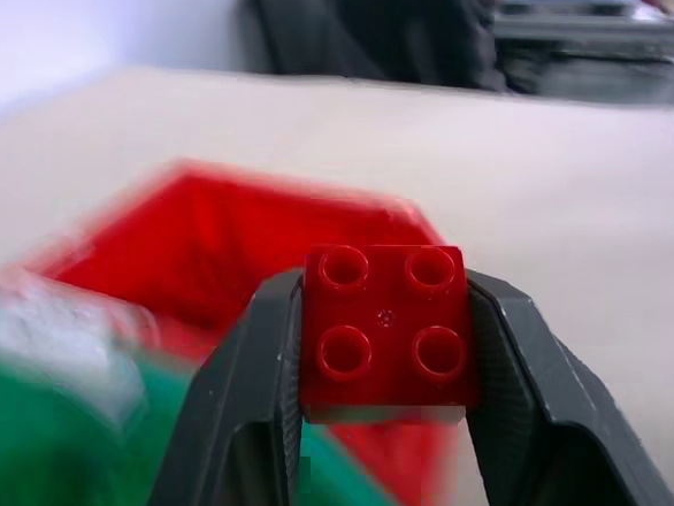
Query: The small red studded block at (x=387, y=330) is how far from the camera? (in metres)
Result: 0.086 metres
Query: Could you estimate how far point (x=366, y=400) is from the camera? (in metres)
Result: 0.080 metres
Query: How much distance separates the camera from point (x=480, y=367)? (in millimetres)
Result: 80 millimetres
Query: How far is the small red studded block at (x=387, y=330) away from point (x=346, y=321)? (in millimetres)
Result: 8 millimetres
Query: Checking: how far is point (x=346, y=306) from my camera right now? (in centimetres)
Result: 8.9 centimetres
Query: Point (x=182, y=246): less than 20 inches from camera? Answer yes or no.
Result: Yes
